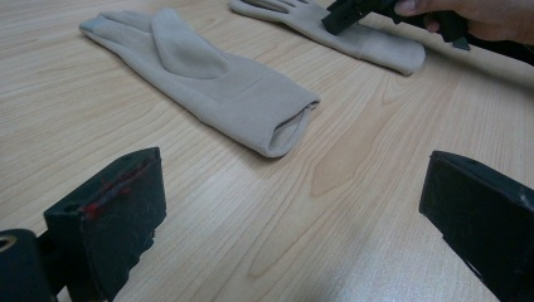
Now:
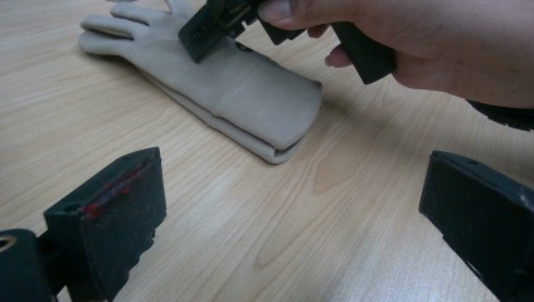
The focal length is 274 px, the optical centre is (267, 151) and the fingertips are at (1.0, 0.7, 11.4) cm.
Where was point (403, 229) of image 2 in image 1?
[405, 236]
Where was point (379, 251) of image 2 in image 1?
[380, 259]
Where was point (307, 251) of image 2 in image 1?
[304, 259]
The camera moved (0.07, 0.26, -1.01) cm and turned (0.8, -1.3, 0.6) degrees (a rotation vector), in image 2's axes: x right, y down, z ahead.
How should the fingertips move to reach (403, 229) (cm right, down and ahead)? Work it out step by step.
Same point in image 1: (405, 236)
Lens distortion: small
Corrected for the turn = (405, 236) rotated by (-0.8, 1.3, -0.6) degrees = (414, 240)
Disparity in x = 414 - 403 = 11 px
Pixels from centre = 414 - 267 = 147 px
Depth = (focal length * move right - pixels from centre * move ahead) / disparity = (274 * 0.07 - 147 * (-1.01)) / 11 = (19.18 - (-148.47)) / 11 = 167.65 / 11 = 15.2 cm
Right of the camera = (x - centre x) * depth / focal length = (403 - 267) * 15.2 / 274 = 7.5 cm
Down from the camera = (y - centre y) * depth / focal length = (229 - 151) * 15.2 / 274 = 4.3 cm
Offset = (right, down, depth) - fingertips = (7.5, 4.3, 15.2) - (1.0, 0.7, 11.4) = (6.5, 3.6, 3.8) cm
Between the fingers? no
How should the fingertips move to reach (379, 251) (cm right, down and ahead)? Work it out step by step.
Same point in image 1: (380, 259)
Lens distortion: small
Corrected for the turn = (380, 259) rotated by (-0.8, 1.3, -0.6) degrees = (389, 263)
Disparity in y = 263 - 251 = 12 px
Pixels from centre = 263 - 151 = 112 px
Depth = (focal length * move down - pixels from centre * move ahead) / disparity = (274 * 0.26 - 112 * (-1.01)) / 12 = (71.24 - (-113.12)) / 12 = 184.36 / 12 = 15.4 cm
Right of the camera = (x - centre x) * depth / focal length = (379 - 267) * 15.4 / 274 = 6.3 cm
Down from the camera = (y - centre y) * depth / focal length = (251 - 151) * 15.4 / 274 = 5.6 cm
Offset = (right, down, depth) - fingertips = (6.3, 5.6, 15.4) - (1.0, 0.7, 11.4) = (5.3, 4.9, 4.0) cm
Between the fingers? no
